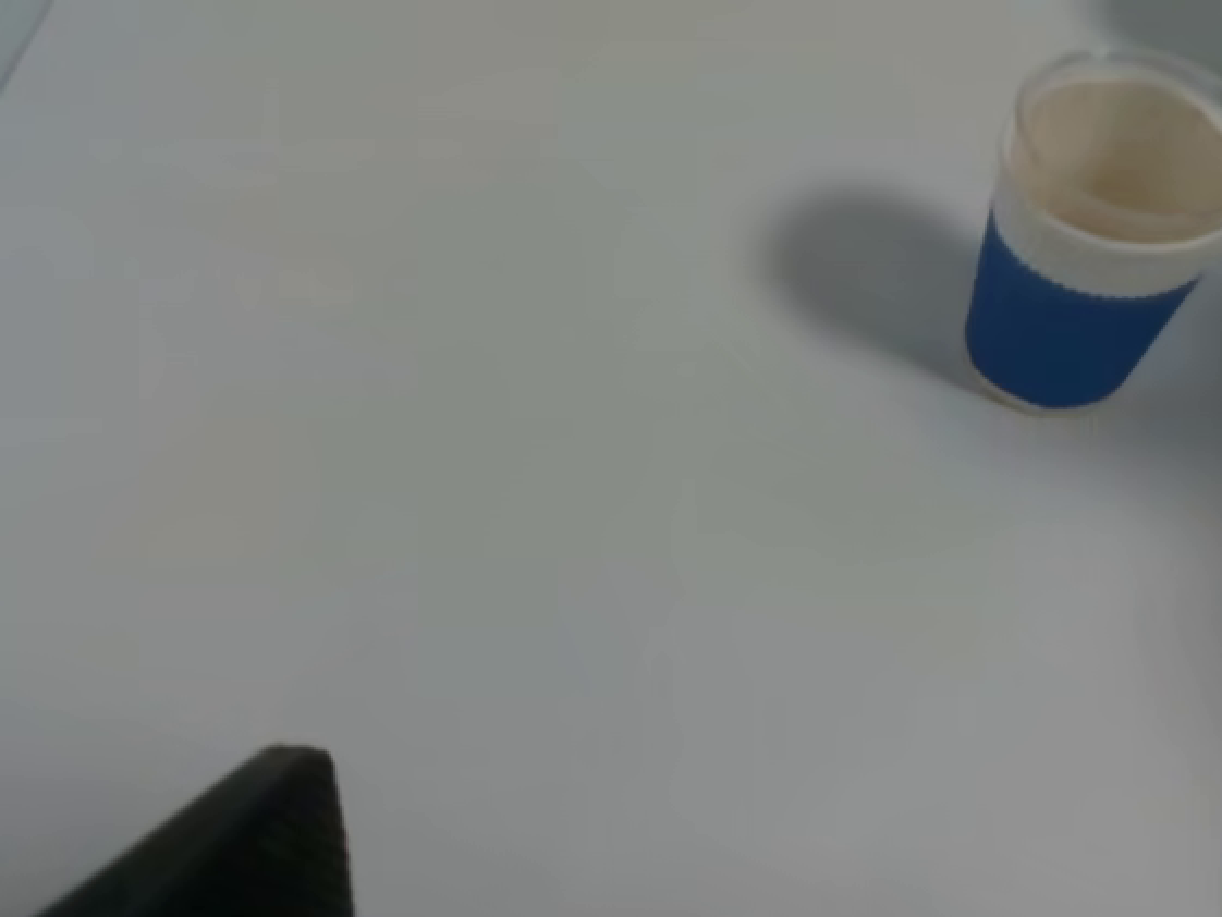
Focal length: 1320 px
Compared with 10 centimeters, is the blue-sleeved cup wider?
a. No
b. Yes
Answer: a
Toward which side of the image, left or right, must the blue-sleeved cup move to be horizontally centred?
a. right
b. left
Answer: b
